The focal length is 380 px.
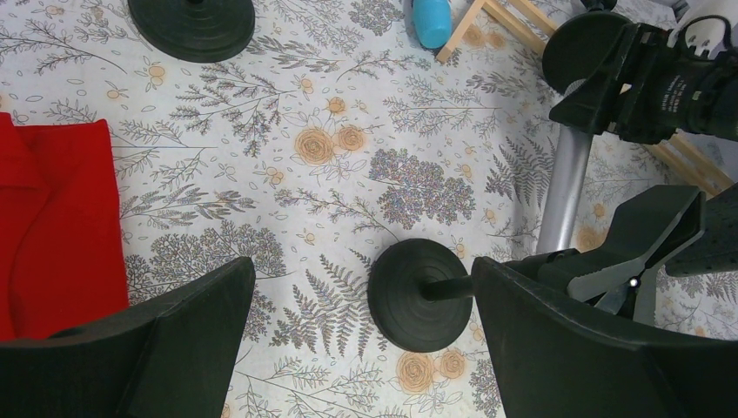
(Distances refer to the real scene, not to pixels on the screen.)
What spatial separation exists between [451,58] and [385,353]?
0.362m

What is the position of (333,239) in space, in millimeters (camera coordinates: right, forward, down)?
(-35, 356, 25)

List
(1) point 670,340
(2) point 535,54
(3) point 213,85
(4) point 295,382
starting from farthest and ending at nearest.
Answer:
(2) point 535,54
(3) point 213,85
(4) point 295,382
(1) point 670,340

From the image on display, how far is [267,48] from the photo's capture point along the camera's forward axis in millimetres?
385

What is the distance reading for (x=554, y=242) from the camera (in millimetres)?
399

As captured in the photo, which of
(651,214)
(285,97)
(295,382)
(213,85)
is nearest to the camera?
(651,214)

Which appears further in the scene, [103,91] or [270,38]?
[270,38]

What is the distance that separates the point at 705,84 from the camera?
0.300m

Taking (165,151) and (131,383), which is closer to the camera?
(131,383)

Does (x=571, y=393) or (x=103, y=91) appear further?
(x=103, y=91)

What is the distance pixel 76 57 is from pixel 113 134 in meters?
0.076

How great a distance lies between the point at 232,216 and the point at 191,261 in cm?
5.1

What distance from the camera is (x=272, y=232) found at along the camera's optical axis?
337 millimetres

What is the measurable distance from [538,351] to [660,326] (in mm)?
524

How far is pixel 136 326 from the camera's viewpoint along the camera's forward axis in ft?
0.251

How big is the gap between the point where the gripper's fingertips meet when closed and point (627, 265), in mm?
116

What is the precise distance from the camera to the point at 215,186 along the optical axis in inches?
12.98

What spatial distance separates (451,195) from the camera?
419 millimetres

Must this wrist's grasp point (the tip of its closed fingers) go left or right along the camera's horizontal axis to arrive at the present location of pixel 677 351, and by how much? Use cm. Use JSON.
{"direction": "right", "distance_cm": 4.5}

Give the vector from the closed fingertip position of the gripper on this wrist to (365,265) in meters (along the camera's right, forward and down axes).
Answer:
(-0.003, 0.211, 0.031)

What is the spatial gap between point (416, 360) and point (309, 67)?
31.7 cm

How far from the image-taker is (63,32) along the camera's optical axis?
31.9cm

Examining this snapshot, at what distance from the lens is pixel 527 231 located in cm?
44.4

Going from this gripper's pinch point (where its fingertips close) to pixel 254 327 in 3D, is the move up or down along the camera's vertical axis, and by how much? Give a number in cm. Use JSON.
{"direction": "down", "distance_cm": 7.7}

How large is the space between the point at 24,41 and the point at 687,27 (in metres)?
0.563

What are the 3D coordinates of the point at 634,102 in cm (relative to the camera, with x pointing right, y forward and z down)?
(24.1, 33.9, -10.1)

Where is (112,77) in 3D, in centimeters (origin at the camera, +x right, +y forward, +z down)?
(-22.5, 32.3, -11.8)
